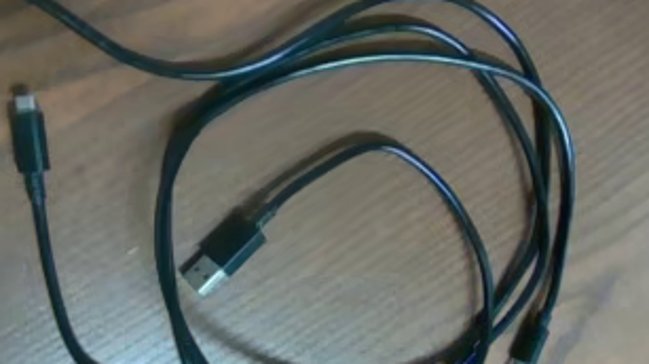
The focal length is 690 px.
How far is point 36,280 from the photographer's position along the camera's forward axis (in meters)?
0.24

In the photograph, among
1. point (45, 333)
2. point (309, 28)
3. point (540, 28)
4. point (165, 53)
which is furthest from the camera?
point (540, 28)

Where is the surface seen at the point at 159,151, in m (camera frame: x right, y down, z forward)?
(-0.063, -0.011, 0.259)

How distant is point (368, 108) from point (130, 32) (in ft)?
0.33

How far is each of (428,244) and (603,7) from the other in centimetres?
14.2

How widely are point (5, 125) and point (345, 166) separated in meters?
0.13

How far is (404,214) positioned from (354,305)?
0.04 meters

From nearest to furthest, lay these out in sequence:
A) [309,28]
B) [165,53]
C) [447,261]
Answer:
[165,53], [309,28], [447,261]

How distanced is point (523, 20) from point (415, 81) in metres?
0.06

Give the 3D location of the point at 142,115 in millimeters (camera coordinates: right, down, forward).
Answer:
(-69, -25, 257)

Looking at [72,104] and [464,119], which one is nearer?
[72,104]

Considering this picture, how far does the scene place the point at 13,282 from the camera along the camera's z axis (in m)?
0.24

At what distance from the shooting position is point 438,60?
0.979ft

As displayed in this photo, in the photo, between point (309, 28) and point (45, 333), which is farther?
point (309, 28)

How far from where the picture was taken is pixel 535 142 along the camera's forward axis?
32.4 centimetres

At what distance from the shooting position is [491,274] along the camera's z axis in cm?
31.3

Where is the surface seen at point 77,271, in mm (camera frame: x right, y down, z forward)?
(-92, 33, 246)

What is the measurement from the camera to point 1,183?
0.24 m

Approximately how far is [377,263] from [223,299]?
6.8cm

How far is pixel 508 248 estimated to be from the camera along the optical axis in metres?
0.32

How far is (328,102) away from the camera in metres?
0.29

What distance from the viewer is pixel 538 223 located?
12.63 inches

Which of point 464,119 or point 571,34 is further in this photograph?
point 571,34
